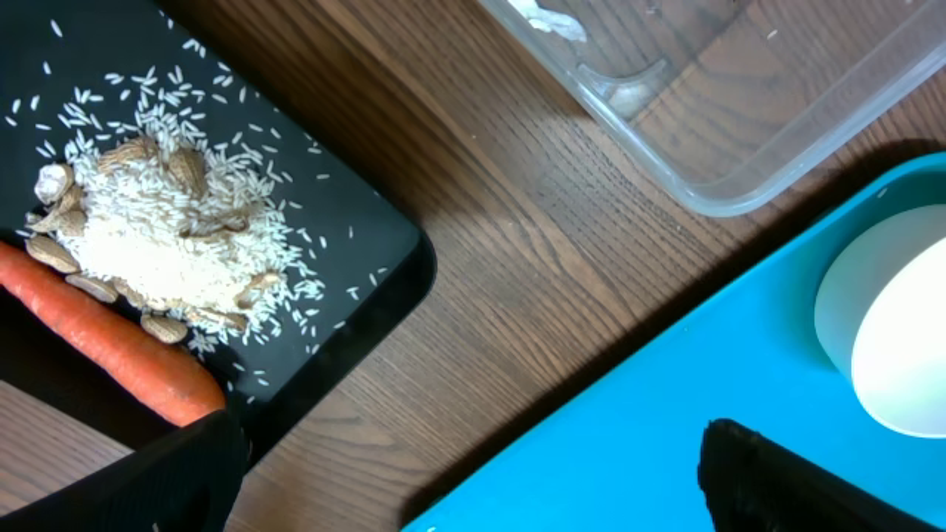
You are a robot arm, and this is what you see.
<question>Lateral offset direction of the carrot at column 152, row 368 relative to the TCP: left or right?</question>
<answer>Left</answer>
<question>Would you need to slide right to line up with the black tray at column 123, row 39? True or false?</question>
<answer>False</answer>
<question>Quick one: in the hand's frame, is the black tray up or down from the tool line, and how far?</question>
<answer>Up: 7 cm</answer>
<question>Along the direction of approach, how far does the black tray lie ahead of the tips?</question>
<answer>15 cm</answer>
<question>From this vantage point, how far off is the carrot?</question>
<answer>24 cm</answer>
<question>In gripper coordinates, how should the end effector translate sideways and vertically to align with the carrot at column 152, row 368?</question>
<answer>Left: 16 cm, down: 8 cm</answer>
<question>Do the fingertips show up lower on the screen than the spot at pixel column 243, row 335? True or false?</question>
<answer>True</answer>
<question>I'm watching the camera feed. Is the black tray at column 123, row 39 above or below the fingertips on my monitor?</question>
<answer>Above</answer>
